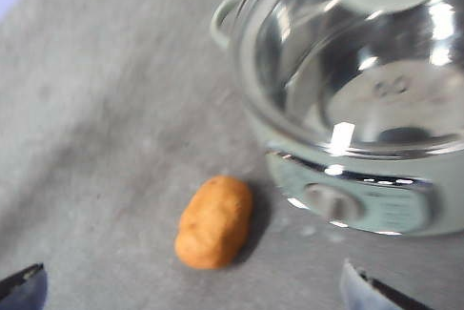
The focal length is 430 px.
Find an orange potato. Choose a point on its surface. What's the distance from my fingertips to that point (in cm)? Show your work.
Where the fingertips would meet: at (203, 275), depth ≈ 13.4 cm
Orange potato: at (213, 222), depth ≈ 36.8 cm
Ahead = object depth - fingertip depth = 36.8 - 13.4 = 23.4 cm
Right of the fingertips ≈ 0.9 cm
Down from the fingertips ≈ 0.0 cm
Total distance = √(ahead² + right² + down²) = √(23.4² + 0.9² + 0.0²) = 23.4 cm
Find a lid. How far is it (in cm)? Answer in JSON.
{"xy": [366, 60], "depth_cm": 40.7}
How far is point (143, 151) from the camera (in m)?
0.507
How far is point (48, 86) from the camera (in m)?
0.640
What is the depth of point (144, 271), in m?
0.432
